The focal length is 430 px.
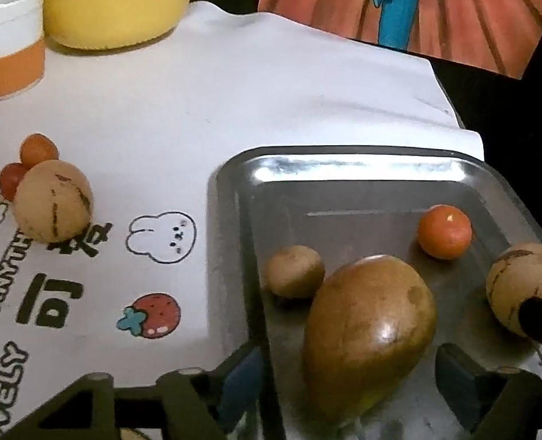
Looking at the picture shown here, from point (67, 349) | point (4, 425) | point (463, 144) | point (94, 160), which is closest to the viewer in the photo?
point (4, 425)

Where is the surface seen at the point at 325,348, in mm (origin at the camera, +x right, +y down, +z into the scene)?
(19, 47, 151)

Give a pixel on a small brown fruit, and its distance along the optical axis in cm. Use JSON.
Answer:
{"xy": [296, 271], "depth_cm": 20.3}

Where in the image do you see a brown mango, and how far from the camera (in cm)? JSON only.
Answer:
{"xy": [368, 333], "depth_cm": 14.6}

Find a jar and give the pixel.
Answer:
(5,39)

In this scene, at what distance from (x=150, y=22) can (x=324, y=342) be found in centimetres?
38.6

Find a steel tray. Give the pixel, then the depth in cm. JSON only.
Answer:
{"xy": [229, 216], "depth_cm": 24.5}

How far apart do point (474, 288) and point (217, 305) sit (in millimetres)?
146

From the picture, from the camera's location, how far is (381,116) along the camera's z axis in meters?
0.371

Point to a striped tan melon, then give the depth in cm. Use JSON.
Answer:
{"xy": [527, 284], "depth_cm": 18.3}

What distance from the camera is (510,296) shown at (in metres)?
0.189

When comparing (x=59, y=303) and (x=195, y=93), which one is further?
(x=195, y=93)

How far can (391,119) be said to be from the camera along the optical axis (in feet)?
1.203

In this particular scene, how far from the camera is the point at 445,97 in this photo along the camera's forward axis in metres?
0.437

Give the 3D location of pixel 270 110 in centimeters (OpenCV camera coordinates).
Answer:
(-0.2, -9.3, 35.9)

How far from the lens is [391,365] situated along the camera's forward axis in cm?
14.6

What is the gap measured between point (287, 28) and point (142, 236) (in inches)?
15.62

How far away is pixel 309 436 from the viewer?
6.37 inches

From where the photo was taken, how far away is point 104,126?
0.315m

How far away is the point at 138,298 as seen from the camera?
8.12 inches

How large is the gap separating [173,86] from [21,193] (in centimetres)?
20.4

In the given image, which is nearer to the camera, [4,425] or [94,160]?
[4,425]
